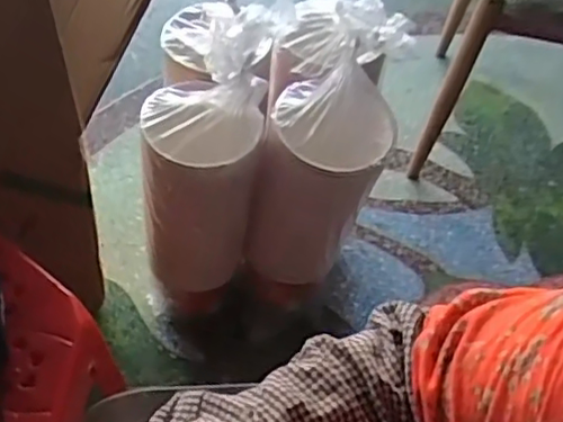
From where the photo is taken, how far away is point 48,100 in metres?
0.822

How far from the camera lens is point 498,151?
155.5 centimetres

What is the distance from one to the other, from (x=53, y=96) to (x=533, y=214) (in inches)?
40.48

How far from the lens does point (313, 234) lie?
3.511ft

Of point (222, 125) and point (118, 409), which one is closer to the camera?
point (118, 409)

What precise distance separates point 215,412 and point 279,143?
585mm

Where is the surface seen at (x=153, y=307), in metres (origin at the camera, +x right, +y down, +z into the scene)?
(-0.233, 0.176, 1.247)

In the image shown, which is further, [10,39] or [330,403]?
[10,39]

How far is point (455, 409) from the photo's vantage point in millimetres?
348

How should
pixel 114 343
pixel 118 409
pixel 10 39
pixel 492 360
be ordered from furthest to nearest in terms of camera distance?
pixel 114 343, pixel 10 39, pixel 118 409, pixel 492 360

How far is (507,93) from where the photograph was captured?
165.0cm

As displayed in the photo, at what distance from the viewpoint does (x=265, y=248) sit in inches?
42.65

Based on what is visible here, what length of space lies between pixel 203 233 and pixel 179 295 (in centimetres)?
23.8

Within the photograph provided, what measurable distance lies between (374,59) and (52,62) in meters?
0.474

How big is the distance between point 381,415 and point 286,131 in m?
0.611

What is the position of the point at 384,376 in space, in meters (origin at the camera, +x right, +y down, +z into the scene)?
(0.055, 0.090, 0.388)

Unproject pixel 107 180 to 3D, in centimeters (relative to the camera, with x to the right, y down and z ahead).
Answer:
(-36.4, -6.4, 143.6)

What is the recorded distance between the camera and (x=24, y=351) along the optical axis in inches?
26.74

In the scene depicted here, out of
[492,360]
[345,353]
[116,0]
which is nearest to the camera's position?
[492,360]

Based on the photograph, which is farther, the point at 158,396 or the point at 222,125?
the point at 222,125

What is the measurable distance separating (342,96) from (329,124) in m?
0.040

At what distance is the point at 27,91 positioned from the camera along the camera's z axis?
0.808 m

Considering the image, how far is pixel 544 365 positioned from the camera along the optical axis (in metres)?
0.311
